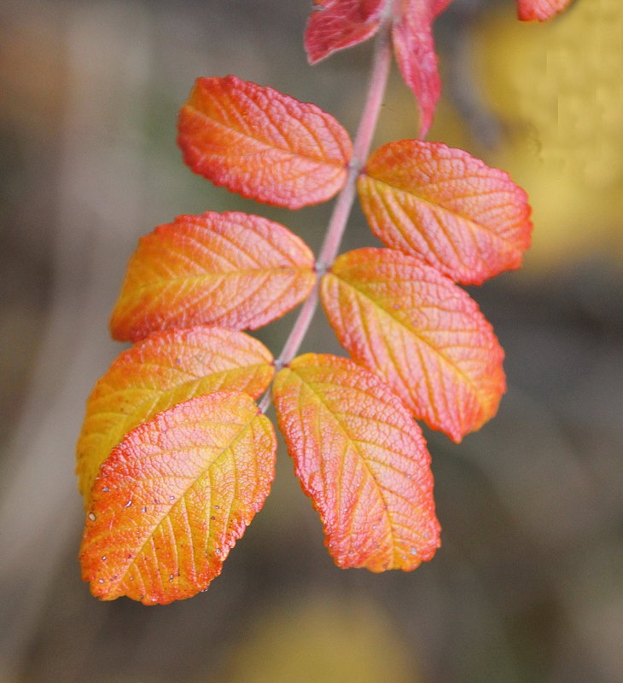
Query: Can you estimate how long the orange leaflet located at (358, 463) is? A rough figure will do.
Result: About 3 cm.
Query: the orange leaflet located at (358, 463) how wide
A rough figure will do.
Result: About 2 cm.
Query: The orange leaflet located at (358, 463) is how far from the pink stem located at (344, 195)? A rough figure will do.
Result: About 4 cm.
